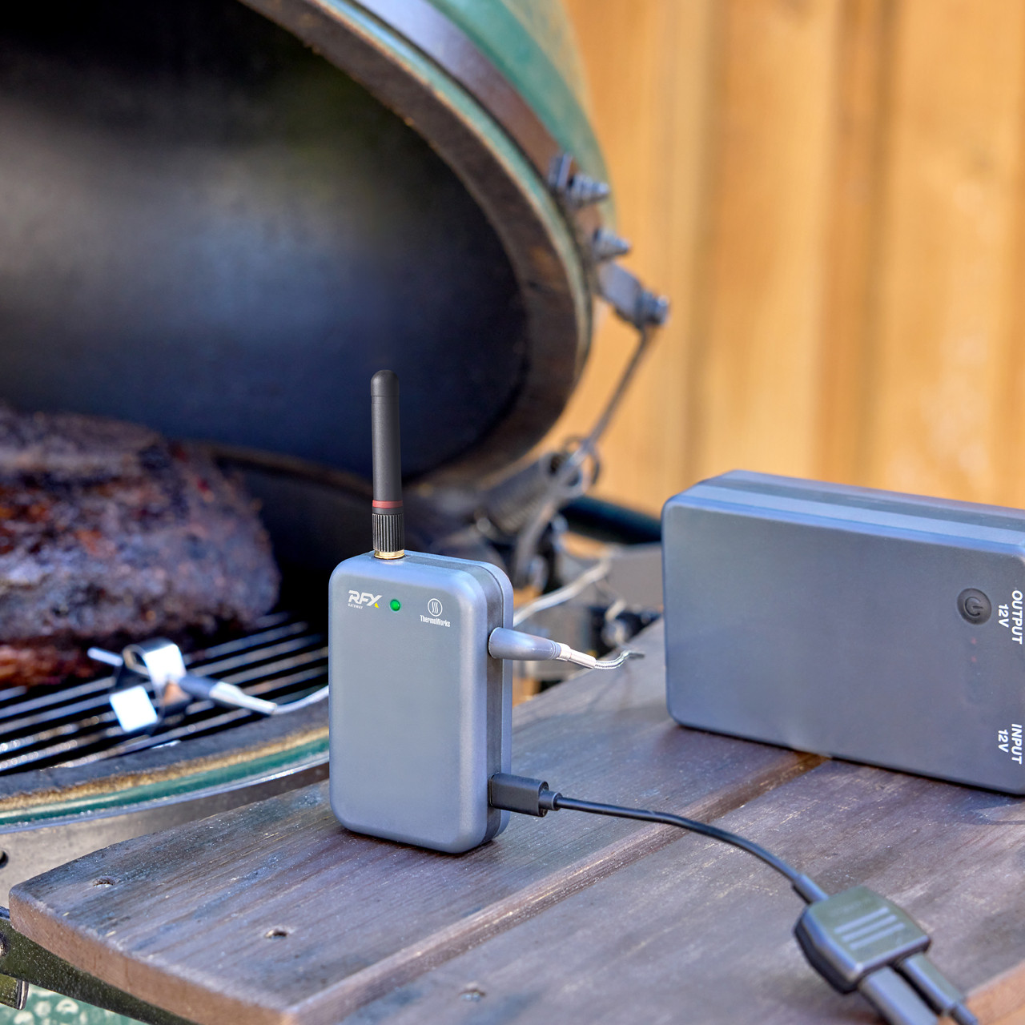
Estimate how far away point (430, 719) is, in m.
0.899
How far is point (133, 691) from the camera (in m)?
1.047
